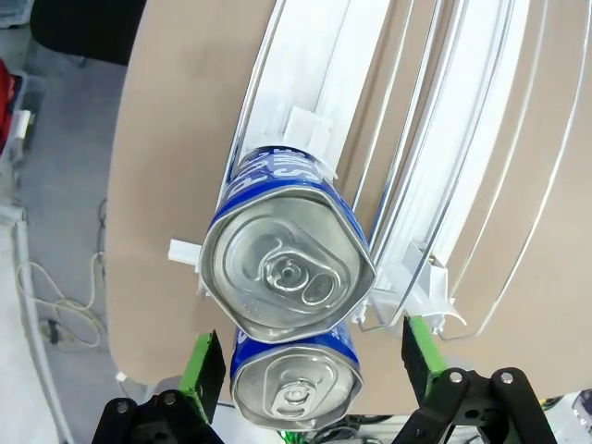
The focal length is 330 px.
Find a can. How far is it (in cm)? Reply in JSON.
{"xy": [287, 267], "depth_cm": 9.7}
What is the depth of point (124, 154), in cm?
20.9
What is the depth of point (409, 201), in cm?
23.9
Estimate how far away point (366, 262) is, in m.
0.101
